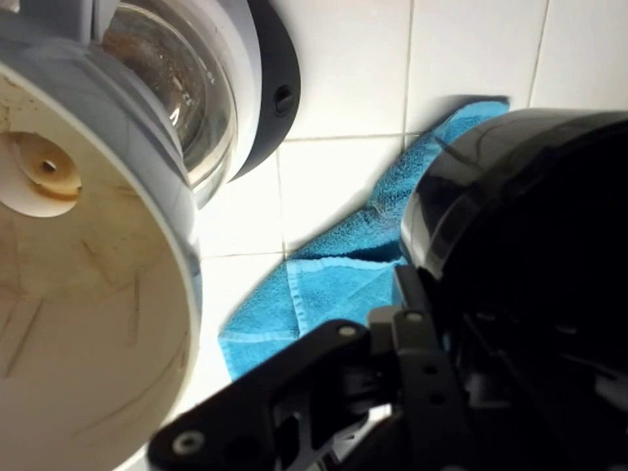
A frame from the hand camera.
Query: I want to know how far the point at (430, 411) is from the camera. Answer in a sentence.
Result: Seen from the camera, the point at (430, 411) lies at a depth of 0.085 m.
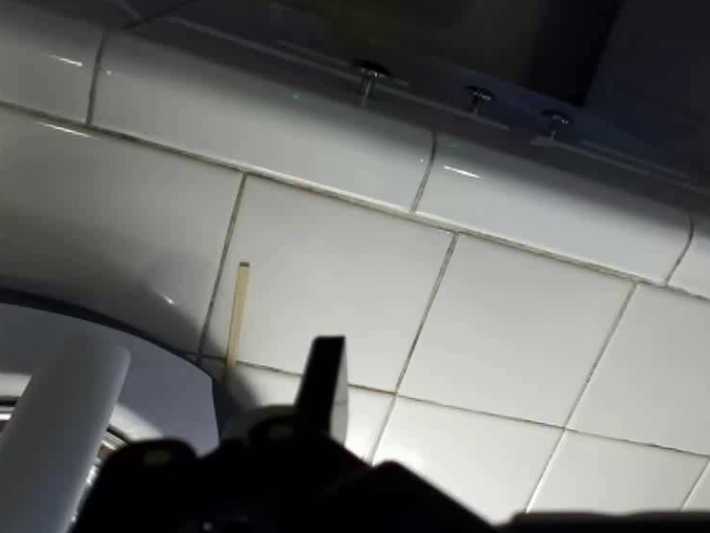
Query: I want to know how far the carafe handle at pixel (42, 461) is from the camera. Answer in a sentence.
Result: Seen from the camera, the carafe handle at pixel (42, 461) lies at a depth of 0.233 m.
